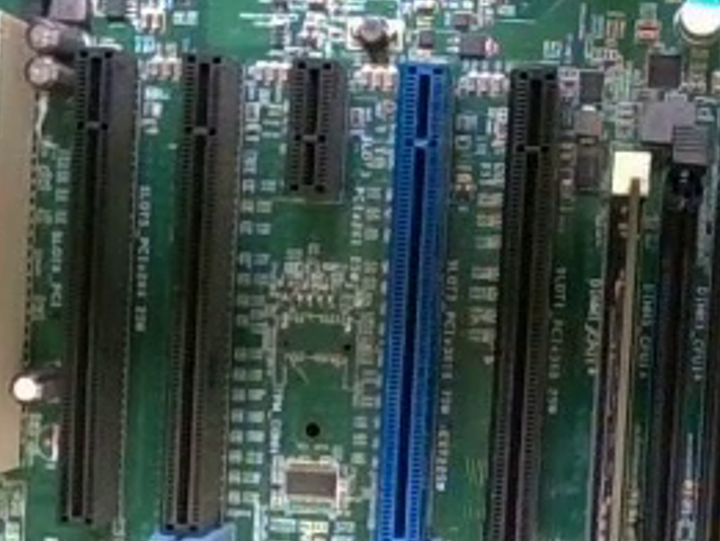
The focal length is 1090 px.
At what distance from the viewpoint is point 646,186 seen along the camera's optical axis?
18.1cm

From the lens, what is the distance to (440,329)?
206mm

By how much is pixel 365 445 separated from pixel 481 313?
34 millimetres

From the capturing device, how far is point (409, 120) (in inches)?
7.92

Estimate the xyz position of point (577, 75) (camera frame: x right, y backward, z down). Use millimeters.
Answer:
(41, -204, -37)

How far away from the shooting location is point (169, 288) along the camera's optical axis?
0.718 ft

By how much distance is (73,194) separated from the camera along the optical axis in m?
0.21

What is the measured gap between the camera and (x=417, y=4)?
21.1 centimetres

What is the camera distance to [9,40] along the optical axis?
21.3cm

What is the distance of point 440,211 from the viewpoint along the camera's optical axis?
202mm

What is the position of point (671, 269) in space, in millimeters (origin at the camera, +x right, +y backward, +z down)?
(57, -195, 0)

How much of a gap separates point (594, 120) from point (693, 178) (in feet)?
0.08

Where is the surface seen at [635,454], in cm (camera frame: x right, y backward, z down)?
(5.2, -19.8, 3.4)

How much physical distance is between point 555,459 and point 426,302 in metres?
0.04

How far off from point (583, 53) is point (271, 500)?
0.10 m

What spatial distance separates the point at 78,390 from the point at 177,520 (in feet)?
0.10

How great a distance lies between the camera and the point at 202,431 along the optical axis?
21.0 cm

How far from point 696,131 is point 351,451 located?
0.09 metres
